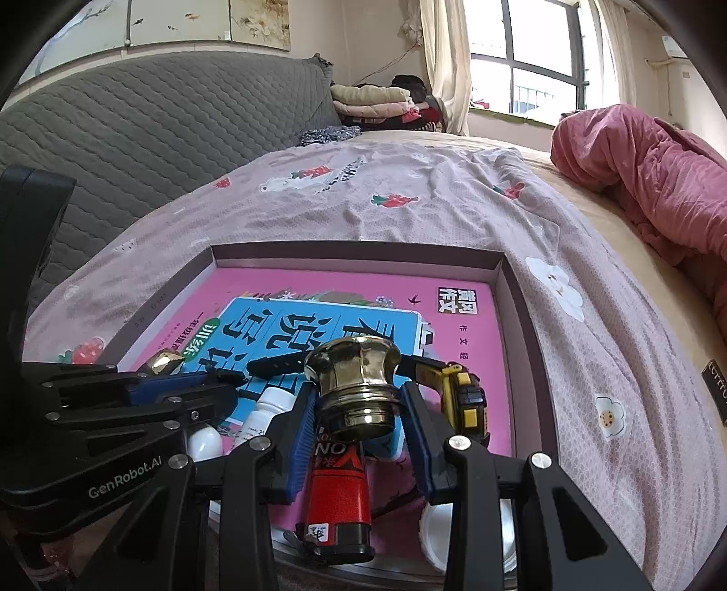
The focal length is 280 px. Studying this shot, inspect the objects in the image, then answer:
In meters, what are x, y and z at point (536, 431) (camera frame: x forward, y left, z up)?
(0.107, -0.084, -0.054)

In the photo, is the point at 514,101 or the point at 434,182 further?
the point at 514,101

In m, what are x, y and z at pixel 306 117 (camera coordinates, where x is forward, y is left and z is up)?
(1.156, 0.281, 1.040)

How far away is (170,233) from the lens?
1.297 ft

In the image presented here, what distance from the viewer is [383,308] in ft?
0.69

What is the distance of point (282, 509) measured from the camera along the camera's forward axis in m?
0.11

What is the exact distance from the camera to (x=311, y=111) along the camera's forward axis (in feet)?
3.89

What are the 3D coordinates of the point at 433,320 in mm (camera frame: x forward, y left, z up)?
(196, -52, -2)

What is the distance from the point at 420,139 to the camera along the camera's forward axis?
1.07 metres

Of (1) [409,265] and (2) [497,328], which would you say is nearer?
(2) [497,328]

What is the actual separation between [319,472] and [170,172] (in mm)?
876

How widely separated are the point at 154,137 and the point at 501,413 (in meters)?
0.95

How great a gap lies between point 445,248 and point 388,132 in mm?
1539

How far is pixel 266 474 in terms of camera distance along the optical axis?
6.6 cm

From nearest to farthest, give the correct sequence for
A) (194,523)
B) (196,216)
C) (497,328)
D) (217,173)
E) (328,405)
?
(194,523) < (328,405) < (497,328) < (196,216) < (217,173)

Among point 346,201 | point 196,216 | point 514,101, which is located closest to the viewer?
point 346,201

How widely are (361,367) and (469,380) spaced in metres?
0.04

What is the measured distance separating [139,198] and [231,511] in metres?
0.81

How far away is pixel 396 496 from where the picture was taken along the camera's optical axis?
0.357ft

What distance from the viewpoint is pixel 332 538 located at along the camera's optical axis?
68 millimetres

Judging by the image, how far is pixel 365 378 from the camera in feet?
0.34

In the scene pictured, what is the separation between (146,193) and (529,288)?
85.6 centimetres
